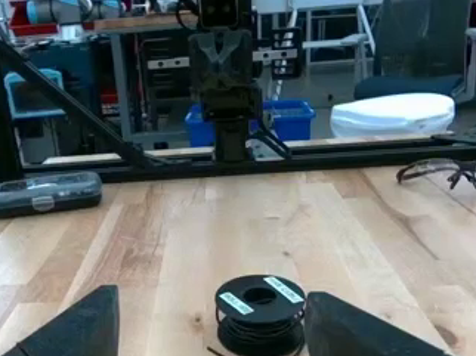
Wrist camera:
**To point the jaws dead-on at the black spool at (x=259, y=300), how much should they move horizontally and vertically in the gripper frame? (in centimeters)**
right: 5.7 cm, down: 12.6 cm

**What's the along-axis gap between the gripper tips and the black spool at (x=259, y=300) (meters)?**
0.228 m

